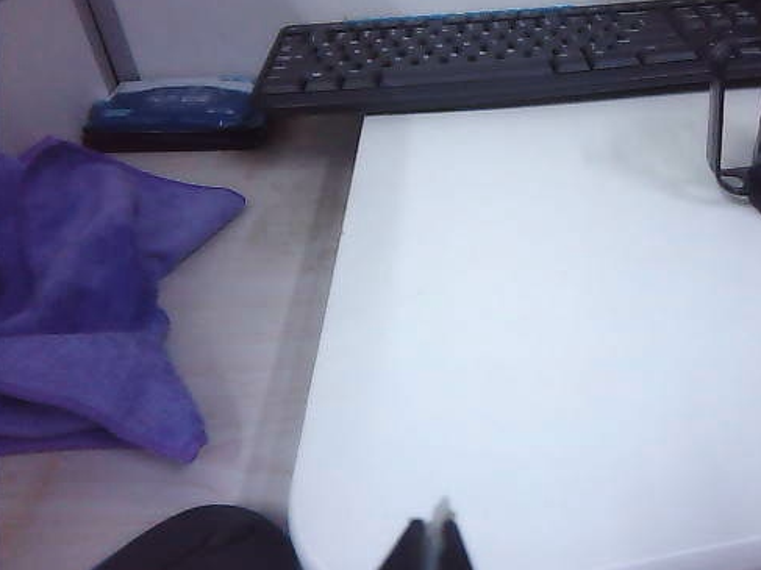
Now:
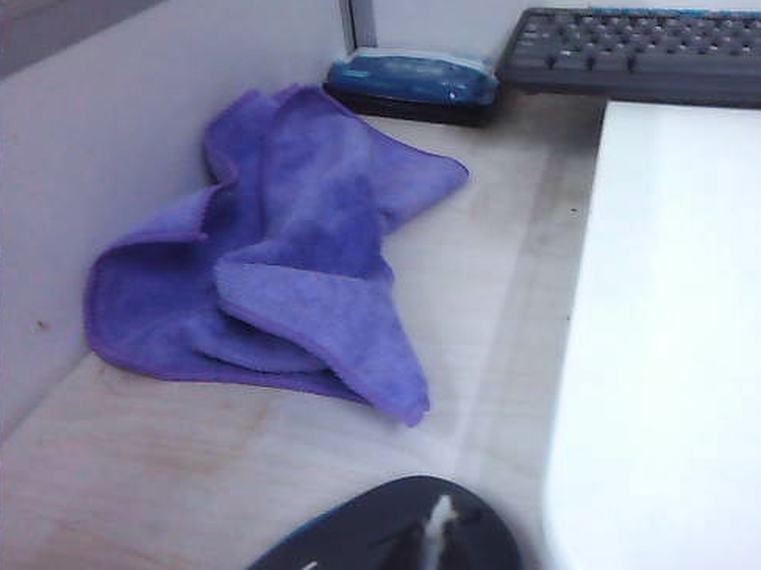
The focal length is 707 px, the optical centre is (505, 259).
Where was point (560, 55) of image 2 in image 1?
[311, 77]
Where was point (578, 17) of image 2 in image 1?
[332, 34]
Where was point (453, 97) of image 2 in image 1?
[222, 124]
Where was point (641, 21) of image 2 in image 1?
[391, 31]
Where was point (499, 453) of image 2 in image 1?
[280, 468]
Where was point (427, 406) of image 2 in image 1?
[204, 441]
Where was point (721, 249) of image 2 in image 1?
[455, 249]
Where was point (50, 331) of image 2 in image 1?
out of view
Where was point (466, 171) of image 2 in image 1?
[242, 198]
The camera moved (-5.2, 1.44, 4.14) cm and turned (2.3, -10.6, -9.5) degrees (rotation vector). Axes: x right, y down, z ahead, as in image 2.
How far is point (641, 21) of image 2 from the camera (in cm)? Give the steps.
Match in image 1: (391, 31)
Lens distortion: small
Corrected for the turn = (391, 31) rotated by (-2.3, 10.6, 9.5) degrees = (559, 59)
Parallax in x = 559 - 641 = -82 px
Pixels from centre = 559 - 505 = 54 px
Depth = (focal length * move right - pixels from centre * move ahead) / parallax = (707 * (-5.2) - 54 * 4.14) / (-82) = (-3676.4 - 223.56) / (-82) = -3899.96 / (-82) = 47.6 cm
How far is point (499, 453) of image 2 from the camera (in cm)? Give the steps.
Match in image 1: (280, 468)
Lens distortion: small
Corrected for the turn = (280, 468) rotated by (-2.3, 10.6, 9.5) degrees = (383, 461)
Parallax in x = 383 - 499 = -116 px
Pixels from centre = 383 - 505 = -122 px
Depth = (focal length * move right - pixels from centre * move ahead) / parallax = (707 * (-5.2) - (-122) * 4.14) / (-116) = (-3676.4 - (-505.08)) / (-116) = -3171.32 / (-116) = 27.3 cm
